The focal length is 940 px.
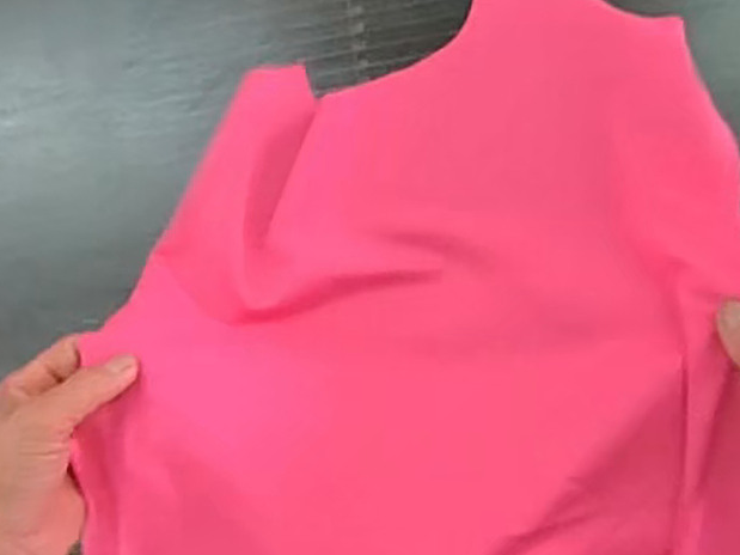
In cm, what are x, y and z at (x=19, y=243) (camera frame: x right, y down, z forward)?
(-21.3, -2.0, 56.7)

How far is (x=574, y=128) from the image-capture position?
527 mm

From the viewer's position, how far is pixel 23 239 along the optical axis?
22.32 inches

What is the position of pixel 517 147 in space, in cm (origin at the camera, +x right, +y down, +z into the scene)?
(7.9, -6.9, 53.2)

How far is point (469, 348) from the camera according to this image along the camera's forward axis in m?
0.522

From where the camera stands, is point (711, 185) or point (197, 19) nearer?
point (711, 185)

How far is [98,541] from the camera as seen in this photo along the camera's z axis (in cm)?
48.6

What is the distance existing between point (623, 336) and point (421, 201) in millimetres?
132

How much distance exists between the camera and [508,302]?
527 mm

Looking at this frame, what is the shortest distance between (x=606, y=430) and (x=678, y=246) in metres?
0.101

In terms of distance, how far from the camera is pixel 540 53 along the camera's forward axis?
53.6 centimetres

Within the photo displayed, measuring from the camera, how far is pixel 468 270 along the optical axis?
0.532 m

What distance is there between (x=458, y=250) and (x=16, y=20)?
12.05 inches

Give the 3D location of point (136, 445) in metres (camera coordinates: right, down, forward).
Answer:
(-0.119, 0.086, 0.468)

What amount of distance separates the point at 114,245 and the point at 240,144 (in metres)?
0.098

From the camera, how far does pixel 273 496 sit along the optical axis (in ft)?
1.586

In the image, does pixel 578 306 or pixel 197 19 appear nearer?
pixel 578 306

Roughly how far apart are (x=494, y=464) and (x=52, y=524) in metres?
0.230

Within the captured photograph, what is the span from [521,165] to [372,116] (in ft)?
0.285

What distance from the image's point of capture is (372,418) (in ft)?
1.662
